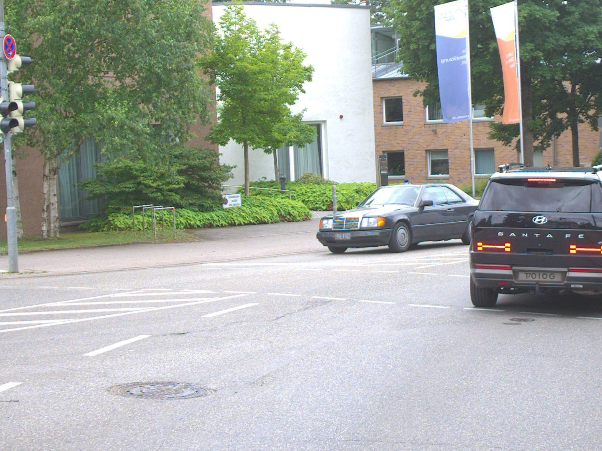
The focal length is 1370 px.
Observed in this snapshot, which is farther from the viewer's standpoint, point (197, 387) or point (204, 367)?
point (204, 367)

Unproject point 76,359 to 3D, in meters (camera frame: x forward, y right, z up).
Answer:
(12.17, -1.99, -1.18)

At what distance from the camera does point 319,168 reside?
5071cm

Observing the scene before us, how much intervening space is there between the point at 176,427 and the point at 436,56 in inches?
1664

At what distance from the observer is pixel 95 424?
353 inches

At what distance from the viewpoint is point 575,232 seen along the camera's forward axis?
1485 cm

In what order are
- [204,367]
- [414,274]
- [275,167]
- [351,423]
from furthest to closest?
[275,167]
[414,274]
[204,367]
[351,423]

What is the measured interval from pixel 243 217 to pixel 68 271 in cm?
1398

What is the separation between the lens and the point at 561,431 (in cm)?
895

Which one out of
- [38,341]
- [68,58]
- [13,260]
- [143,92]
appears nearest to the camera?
[38,341]

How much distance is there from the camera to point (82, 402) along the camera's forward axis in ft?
32.5

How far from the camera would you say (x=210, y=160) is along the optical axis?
3675 centimetres

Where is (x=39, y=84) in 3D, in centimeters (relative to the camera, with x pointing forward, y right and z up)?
(2872, -548, 294)

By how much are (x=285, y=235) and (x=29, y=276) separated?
12260mm

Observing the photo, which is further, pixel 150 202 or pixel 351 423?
pixel 150 202

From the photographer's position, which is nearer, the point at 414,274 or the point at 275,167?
the point at 414,274

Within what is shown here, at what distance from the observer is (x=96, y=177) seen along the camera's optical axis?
37.4 metres

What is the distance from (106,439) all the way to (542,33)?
4299 centimetres

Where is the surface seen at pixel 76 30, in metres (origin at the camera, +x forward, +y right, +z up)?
(28.31, -4.65, 4.02)

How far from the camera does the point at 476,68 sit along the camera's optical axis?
153 feet

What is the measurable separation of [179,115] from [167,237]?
9.42 ft

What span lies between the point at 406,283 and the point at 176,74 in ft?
38.1

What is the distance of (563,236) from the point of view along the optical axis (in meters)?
15.0
